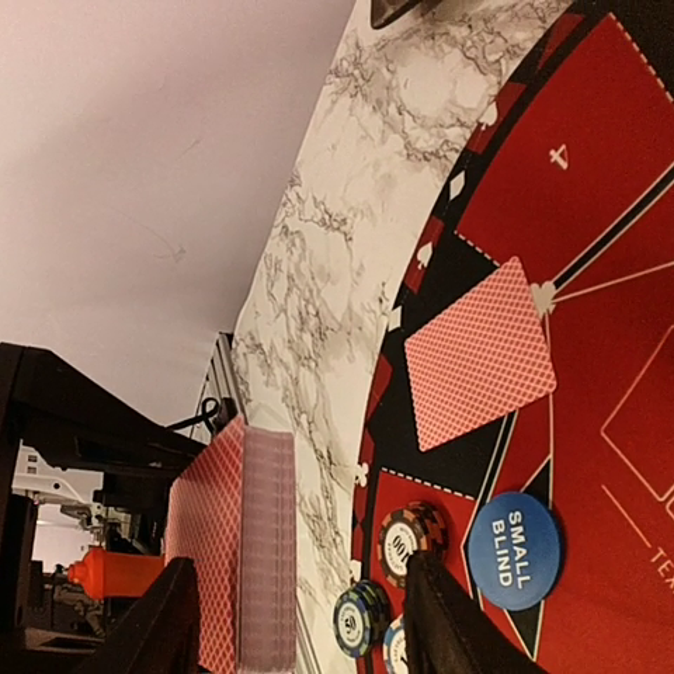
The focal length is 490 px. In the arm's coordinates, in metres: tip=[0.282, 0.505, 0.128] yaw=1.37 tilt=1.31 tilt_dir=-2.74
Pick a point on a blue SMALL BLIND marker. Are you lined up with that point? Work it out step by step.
Blue SMALL BLIND marker: at (516, 551)
Spot straight below the gripper: (592, 540)
Offset right in the picture ≈ -0.034 m
Offset up in the picture ≈ 0.001 m
Picture right, in the arm's axes = (cos(yaw), sin(yaw)) = (cos(1.37), sin(1.37)) = (0.199, 0.980)
Picture up, in the arm's axes = (-sin(yaw), cos(yaw)) = (-0.980, 0.199)
Move = offset right * picture right + offset up * picture up = -0.034 * (0.199, 0.980) + 0.001 * (-0.980, 0.199) = (-0.008, -0.033) m
New position = tip + move = (0.282, 0.505) + (-0.008, -0.033) = (0.274, 0.472) m
Distance to move = sqrt((-0.008)^2 + (-0.033)^2) = 0.034 m
Lined up (within 0.02 m)? 0.034 >= 0.02, so no
